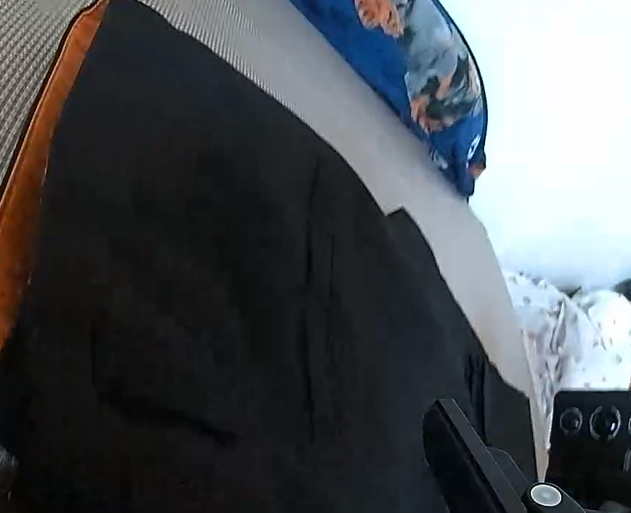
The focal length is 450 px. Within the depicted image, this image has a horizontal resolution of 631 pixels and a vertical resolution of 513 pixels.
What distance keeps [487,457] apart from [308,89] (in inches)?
13.70

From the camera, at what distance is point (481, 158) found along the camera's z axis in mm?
829

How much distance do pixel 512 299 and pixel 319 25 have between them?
0.987m

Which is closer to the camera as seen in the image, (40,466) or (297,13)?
(40,466)

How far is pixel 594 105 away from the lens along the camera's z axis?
0.854 metres

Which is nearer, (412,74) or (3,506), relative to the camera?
(3,506)

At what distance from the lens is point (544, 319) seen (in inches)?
48.09

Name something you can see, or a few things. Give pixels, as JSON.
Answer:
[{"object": "orange inner band", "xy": [22, 206]}]

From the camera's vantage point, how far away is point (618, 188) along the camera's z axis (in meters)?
1.081

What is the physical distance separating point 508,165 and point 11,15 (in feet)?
3.452

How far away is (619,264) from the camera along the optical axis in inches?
55.60

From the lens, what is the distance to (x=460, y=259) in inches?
24.57

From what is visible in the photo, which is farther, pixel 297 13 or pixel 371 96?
pixel 371 96

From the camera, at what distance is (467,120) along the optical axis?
69.7 cm

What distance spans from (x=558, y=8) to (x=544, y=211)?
61.3cm

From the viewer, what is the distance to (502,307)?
2.737ft

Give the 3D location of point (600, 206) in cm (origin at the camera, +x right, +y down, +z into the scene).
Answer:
(84.8, -15.9, 114.0)

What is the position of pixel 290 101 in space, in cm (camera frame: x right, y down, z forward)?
(-1.8, -11.8, 32.7)
